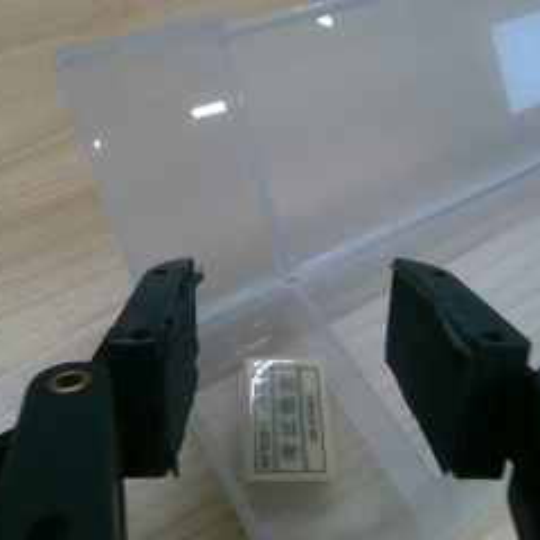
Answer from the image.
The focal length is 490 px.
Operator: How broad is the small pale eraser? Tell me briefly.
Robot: Best guess: 2.4 centimeters.
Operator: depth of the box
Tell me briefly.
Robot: About 14.3 centimeters from the camera.
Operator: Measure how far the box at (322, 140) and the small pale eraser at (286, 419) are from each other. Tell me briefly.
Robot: Approximately 8.1 centimeters.
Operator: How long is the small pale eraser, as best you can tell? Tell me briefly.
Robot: About 3.4 centimeters.
